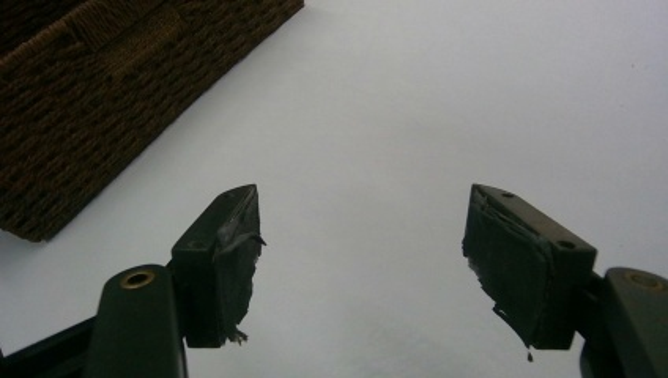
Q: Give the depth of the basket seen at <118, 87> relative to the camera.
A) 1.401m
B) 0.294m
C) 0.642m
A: B
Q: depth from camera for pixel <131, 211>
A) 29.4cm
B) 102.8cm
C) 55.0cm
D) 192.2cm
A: A
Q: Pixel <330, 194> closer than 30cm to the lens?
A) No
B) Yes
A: B
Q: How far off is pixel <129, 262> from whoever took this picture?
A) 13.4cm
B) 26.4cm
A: B
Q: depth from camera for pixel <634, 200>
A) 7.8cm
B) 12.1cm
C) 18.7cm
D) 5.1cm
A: C
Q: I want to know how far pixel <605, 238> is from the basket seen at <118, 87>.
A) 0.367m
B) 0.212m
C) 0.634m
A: A
